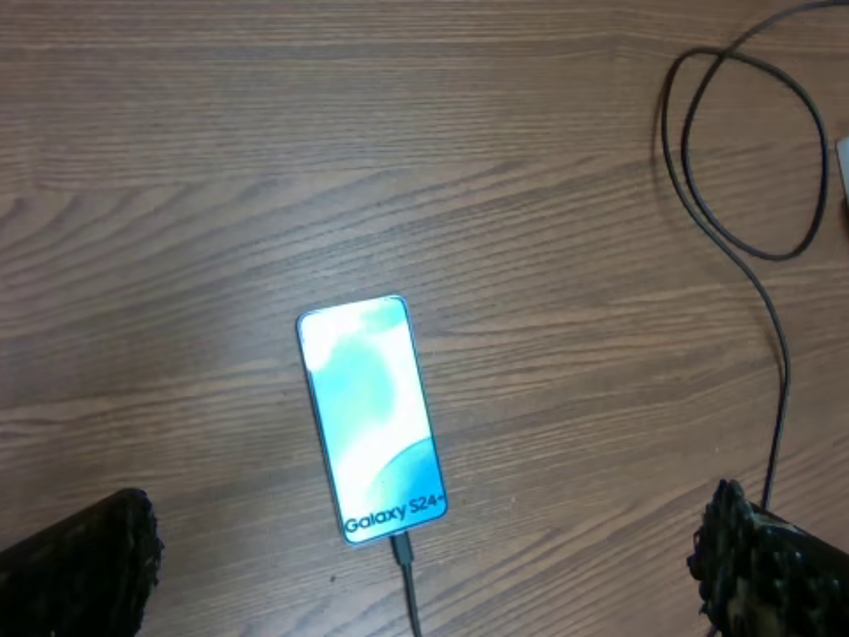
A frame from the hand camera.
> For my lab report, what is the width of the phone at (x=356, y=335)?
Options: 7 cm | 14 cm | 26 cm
7 cm
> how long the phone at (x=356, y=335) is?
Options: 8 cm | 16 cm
16 cm
